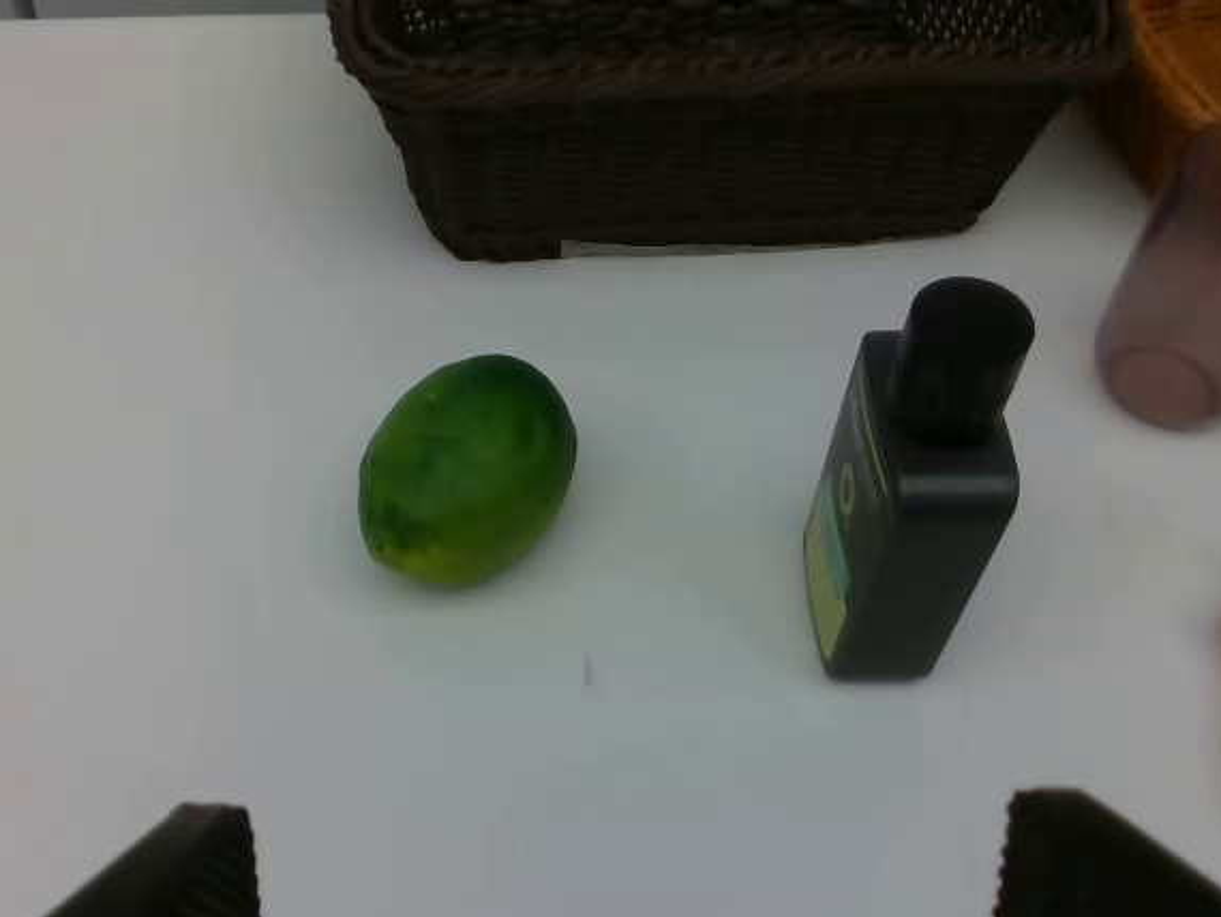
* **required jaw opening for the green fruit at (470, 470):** 0.063 meters.
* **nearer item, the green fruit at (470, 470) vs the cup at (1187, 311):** The green fruit.
